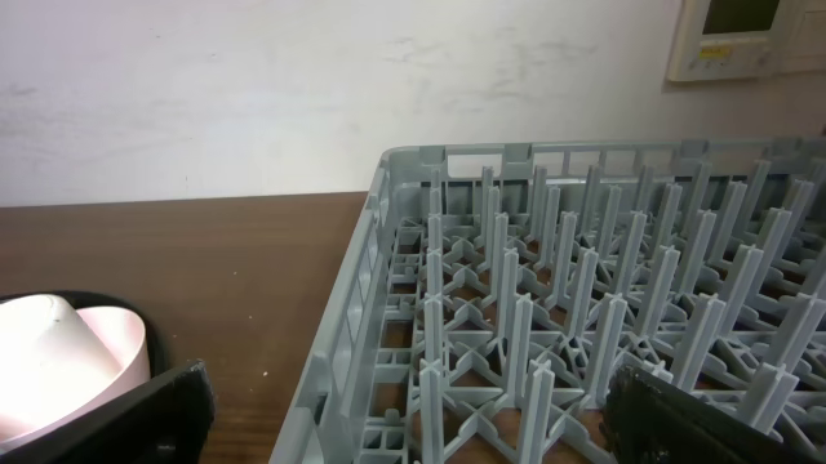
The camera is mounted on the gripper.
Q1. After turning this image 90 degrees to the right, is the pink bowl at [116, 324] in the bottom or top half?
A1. Top

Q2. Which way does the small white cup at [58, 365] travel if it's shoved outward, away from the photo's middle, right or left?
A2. Left

